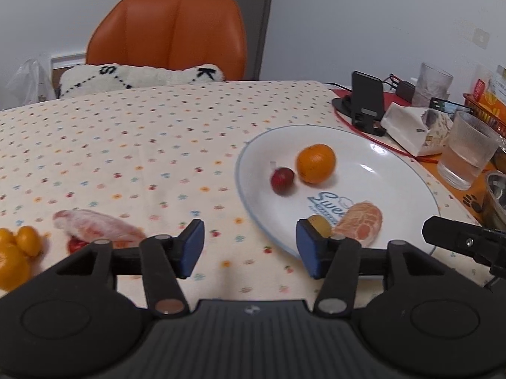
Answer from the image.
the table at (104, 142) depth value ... 12.3 inches
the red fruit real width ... 0.9 inches
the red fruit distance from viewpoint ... 10.3 inches
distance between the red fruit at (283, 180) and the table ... 8.8 inches
